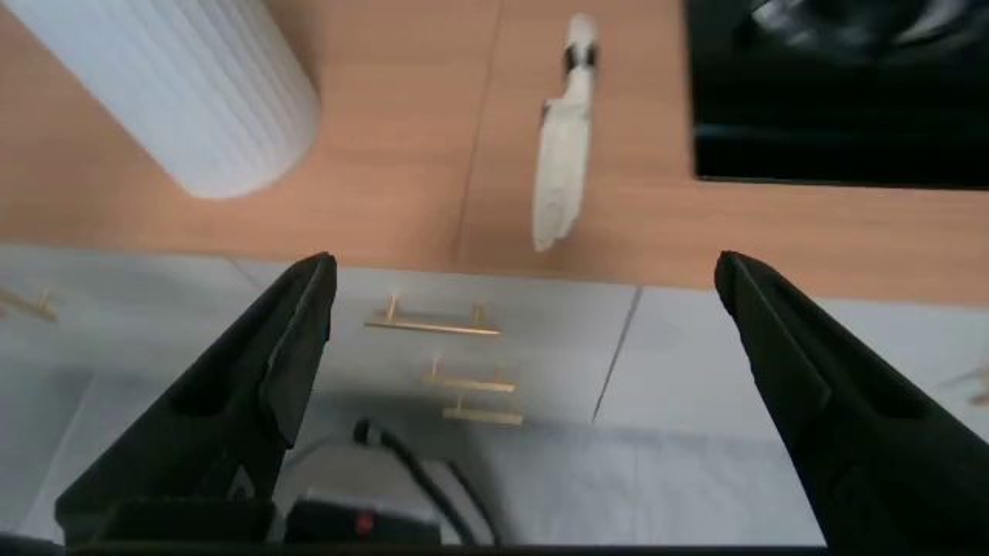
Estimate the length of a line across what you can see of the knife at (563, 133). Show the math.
Real span ≈ 4.3 cm
Opposite edges: (540, 131), (589, 136)
Span in pixels = √((589 − 540)² + (136 − 131)²) = 49 px
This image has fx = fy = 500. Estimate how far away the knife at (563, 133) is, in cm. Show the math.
Distance from the camera = focal length × real span / span in pixels = 500 × 4.3 / 49 = 43.9 cm
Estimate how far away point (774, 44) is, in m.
0.468
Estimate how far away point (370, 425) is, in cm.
117.2
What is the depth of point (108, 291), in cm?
62.1
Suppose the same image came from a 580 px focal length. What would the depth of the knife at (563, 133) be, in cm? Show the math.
Distance from the camera = focal length × real span / span in pixels = 580 × 4.3 / 49 = 50.9 cm
